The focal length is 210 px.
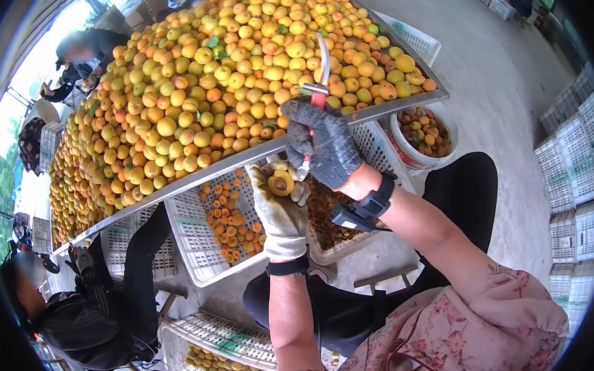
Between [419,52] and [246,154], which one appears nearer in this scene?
[246,154]

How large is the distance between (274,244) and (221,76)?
1.364ft

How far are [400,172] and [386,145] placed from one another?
91 millimetres

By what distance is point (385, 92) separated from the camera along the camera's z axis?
1.338ft

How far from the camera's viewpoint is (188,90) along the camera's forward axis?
0.44 metres

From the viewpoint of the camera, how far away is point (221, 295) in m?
0.77

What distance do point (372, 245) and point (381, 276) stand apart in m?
0.14

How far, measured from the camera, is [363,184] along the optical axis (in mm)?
251

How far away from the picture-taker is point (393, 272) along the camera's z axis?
704 millimetres

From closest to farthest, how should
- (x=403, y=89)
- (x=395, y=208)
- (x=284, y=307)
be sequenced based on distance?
(x=395, y=208)
(x=284, y=307)
(x=403, y=89)

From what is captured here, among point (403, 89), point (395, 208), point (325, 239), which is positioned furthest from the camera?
point (325, 239)

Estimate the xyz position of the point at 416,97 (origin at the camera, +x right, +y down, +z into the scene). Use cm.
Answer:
(28.3, -20.8, 39.8)

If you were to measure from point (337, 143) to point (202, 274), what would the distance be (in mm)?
619

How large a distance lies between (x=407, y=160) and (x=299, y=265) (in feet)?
1.83

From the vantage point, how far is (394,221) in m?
0.27

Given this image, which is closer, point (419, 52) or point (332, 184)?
point (332, 184)

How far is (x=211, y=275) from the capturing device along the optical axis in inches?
25.02

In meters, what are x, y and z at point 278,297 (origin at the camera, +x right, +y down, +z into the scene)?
(-0.030, 0.177, 0.292)

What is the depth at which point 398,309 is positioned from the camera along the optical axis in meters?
0.34

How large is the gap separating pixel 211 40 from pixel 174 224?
23.01 inches

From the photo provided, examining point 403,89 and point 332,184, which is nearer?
point 332,184

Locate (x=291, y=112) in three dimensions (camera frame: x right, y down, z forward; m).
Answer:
(-0.007, -0.088, 0.237)

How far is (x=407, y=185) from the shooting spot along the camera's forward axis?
1.799ft
